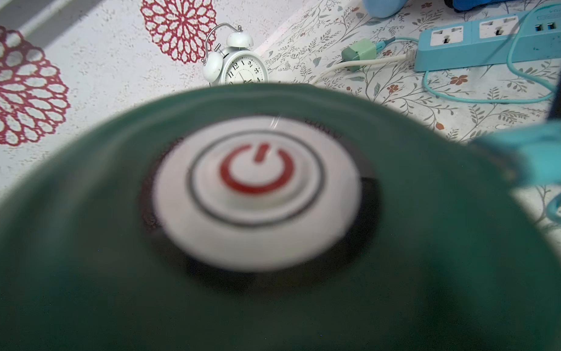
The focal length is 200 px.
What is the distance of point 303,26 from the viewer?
1.680 feet

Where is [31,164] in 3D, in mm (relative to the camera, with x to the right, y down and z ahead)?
(-524, -21, 394)

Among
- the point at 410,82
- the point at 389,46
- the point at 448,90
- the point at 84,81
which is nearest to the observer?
the point at 448,90

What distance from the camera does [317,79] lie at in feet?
1.28

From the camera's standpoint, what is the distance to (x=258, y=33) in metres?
0.55

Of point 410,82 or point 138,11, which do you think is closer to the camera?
point 410,82

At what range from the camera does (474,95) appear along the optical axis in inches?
10.25

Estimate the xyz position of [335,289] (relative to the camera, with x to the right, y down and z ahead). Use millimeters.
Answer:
(28, 56, 109)

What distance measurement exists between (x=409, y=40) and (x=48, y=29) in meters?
0.62

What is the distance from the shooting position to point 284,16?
575 mm

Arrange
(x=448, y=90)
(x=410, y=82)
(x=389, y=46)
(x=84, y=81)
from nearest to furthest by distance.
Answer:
(x=448, y=90), (x=410, y=82), (x=389, y=46), (x=84, y=81)

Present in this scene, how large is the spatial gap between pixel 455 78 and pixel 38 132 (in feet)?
2.38

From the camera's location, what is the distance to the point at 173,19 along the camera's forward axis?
17.02 inches

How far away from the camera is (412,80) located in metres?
0.31

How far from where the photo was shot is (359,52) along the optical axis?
37.1 centimetres

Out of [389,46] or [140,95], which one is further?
[140,95]

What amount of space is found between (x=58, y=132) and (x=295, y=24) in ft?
1.95

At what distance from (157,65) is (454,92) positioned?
551 mm

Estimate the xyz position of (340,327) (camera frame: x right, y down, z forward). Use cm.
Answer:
(1.9, 4.6, 6.7)

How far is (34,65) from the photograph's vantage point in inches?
13.36

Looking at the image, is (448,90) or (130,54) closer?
(448,90)

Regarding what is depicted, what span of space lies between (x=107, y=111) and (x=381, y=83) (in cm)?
55.4

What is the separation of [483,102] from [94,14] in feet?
2.04
